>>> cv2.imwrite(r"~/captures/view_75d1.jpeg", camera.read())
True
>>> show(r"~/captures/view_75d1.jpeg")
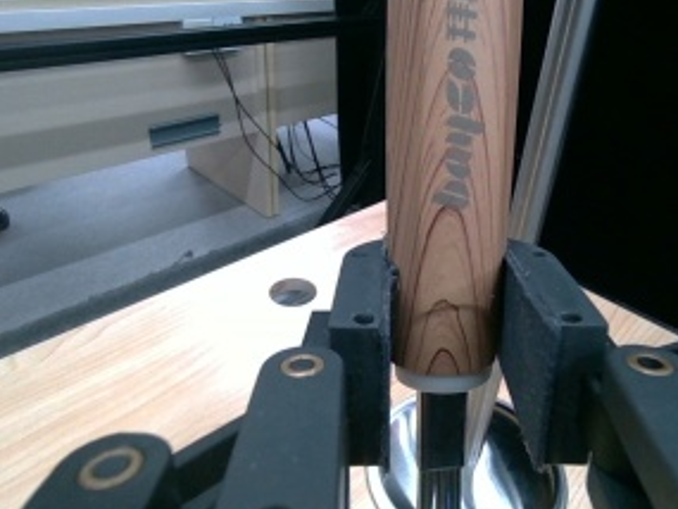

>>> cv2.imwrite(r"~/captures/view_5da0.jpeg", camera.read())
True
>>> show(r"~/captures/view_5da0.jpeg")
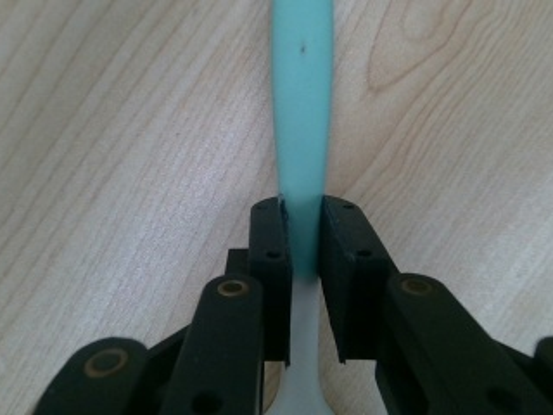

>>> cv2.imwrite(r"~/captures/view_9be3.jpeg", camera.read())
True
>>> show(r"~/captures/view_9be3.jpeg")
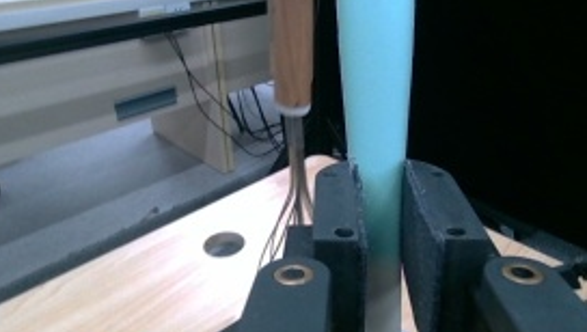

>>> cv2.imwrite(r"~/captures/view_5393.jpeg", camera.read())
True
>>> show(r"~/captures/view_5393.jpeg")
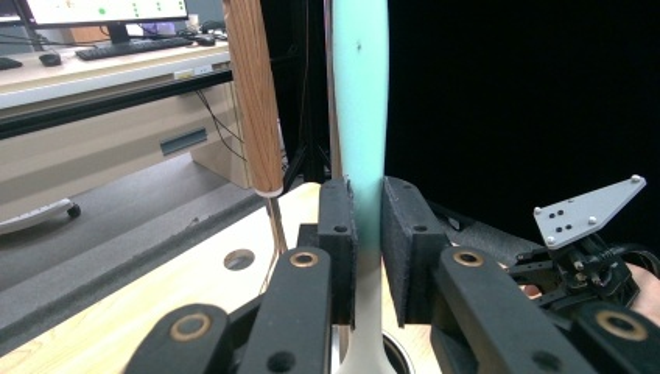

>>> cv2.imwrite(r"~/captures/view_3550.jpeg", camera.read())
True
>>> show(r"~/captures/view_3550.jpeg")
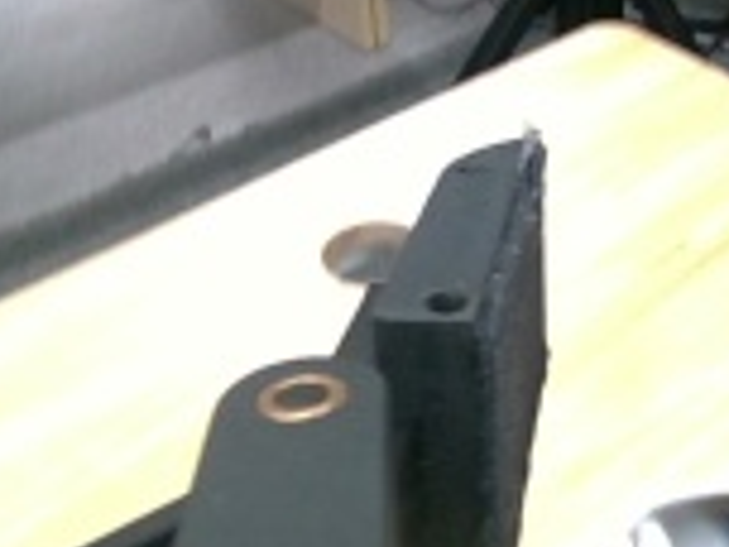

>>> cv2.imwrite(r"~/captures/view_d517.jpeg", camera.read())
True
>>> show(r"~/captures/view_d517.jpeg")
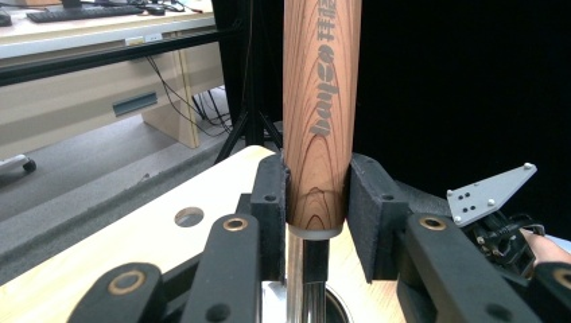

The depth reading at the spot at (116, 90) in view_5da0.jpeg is 0.11m.
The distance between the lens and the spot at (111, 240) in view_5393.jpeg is 1.48m.
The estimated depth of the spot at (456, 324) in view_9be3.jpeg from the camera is 0.08m.
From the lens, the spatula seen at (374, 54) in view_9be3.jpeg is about 0.09m away.
